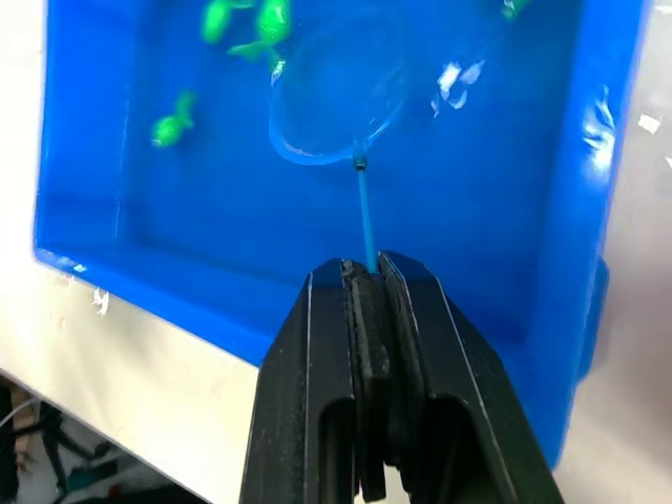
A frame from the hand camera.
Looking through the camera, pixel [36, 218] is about 0.237 m away.
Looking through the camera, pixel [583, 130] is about 0.089 m away.
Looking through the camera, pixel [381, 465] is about 0.064 m away.
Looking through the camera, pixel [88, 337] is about 0.370 m away.
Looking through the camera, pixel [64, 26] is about 0.236 m away.
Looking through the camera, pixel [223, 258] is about 0.220 m away.
